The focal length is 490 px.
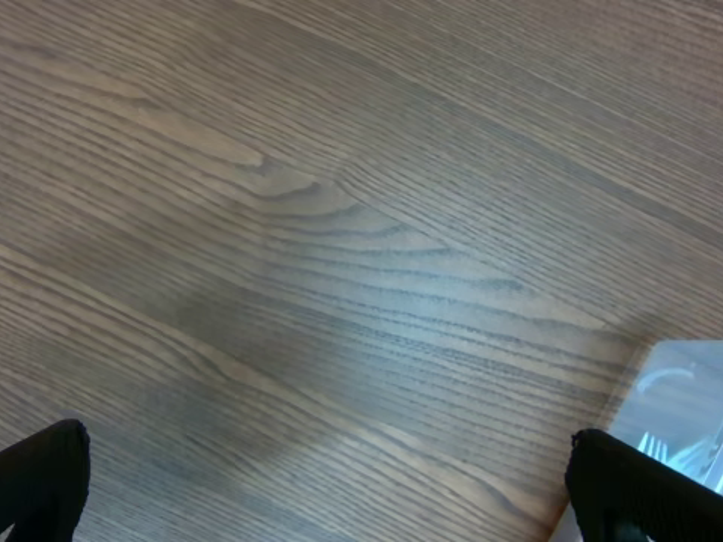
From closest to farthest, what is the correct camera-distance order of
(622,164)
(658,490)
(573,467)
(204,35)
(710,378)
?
(658,490)
(573,467)
(710,378)
(204,35)
(622,164)

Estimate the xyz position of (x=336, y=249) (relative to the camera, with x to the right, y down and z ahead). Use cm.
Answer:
(-1.6, -1.4, 31.2)

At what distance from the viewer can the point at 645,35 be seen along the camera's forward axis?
1.147 feet

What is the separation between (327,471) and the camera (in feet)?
0.99

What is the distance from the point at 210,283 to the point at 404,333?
0.13 meters

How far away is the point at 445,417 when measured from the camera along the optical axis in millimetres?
313

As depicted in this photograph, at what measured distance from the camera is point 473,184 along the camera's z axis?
1.071ft

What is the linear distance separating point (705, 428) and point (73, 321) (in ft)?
1.15

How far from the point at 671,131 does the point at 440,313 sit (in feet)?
0.68

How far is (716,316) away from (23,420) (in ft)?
1.48

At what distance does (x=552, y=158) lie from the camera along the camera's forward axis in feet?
1.10

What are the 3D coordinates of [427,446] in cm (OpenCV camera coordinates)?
(4.1, 11.1, 31.0)

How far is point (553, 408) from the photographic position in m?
0.32

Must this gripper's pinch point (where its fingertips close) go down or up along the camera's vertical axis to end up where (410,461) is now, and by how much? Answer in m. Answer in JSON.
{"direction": "down", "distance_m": 0.086}

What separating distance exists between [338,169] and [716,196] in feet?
0.86

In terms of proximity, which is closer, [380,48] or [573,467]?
[573,467]

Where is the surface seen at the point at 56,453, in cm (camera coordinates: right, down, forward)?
(-5.2, 3.1, 8.0)

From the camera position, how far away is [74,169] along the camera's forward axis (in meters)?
0.29

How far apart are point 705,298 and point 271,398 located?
0.30m

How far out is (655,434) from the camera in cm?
32.9

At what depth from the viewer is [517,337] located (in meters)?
0.32

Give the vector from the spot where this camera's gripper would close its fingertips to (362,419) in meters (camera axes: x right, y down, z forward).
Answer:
(0.007, 0.059, 0.211)

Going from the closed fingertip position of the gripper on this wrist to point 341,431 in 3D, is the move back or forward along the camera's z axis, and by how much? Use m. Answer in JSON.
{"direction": "forward", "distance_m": 0.209}

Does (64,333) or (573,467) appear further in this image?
(64,333)

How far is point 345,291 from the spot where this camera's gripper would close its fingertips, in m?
0.22

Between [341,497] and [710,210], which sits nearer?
[341,497]

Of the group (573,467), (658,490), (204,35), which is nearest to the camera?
(658,490)
